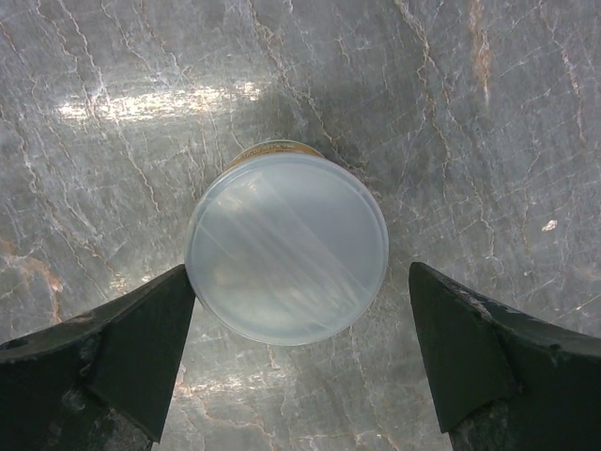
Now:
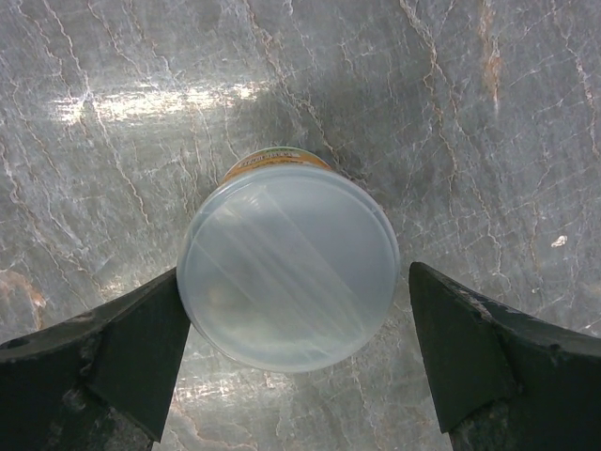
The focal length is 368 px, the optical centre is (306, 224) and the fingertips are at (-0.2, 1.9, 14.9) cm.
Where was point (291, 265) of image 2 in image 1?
[288, 245]
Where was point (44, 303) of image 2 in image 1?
[61, 288]
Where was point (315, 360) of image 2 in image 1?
[313, 332]
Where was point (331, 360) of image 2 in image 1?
[329, 332]
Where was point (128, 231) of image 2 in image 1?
[139, 219]
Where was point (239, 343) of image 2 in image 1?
[244, 318]
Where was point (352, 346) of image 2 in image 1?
[348, 318]
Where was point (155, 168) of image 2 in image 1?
[164, 159]
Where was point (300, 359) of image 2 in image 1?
[300, 332]
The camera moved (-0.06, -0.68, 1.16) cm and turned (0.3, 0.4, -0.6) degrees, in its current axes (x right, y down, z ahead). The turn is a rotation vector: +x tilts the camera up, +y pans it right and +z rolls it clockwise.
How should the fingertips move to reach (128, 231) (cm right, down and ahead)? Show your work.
In image 1: (139, 219)
Lens distortion: small
Corrected for the turn = (139, 219) rotated by (-0.3, -0.4, 0.6) degrees = (136, 219)
Disparity in y = 219 - 231 = -12 px
Pixels from centre = 219 - 224 = -5 px
Depth = (focal length × move down - pixels from centre × move ahead) / disparity = (368 × (-0.68) - (-5) × 1.16) / (-12) = (-250.24 - (-5.8)) / (-12) = -244.44 / (-12) = 20.4 cm
Right of the camera = (x - centre x) × depth / focal length = (128 - 306) × 20.4 / 368 = -9.9 cm
Down from the camera = (y - centre y) × depth / focal length = (231 - 224) × 20.4 / 368 = 0.4 cm
Offset = (right, down, depth) - fingertips = (-9.9, 0.4, 20.4) - (-0.2, 1.9, 14.9) = (-9.7, -1.5, 5.5) cm
Between the fingers? no
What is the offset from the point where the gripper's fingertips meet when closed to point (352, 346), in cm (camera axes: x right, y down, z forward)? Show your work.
In image 1: (348, 318)
Lens distortion: small
Corrected for the turn = (348, 318) rotated by (-0.3, -0.4, 0.6) degrees = (344, 320)
Disparity in y = 320 - 346 = -26 px
Pixels from centre = 320 - 224 = 96 px
Depth = (focal length × move down - pixels from centre × move ahead) / disparity = (368 × (-0.68) - 96 × 1.16) / (-26) = (-250.24 - 111.36) / (-26) = -361.6 / (-26) = 13.9 cm
Right of the camera = (x - centre x) × depth / focal length = (352 - 306) × 13.9 / 368 = 1.7 cm
Down from the camera = (y - centre y) × depth / focal length = (346 - 224) × 13.9 / 368 = 4.6 cm
Offset = (right, down, depth) - fingertips = (1.7, 4.6, 13.9) - (-0.2, 1.9, 14.9) = (1.9, 2.7, -1.0) cm
Between the fingers? maybe
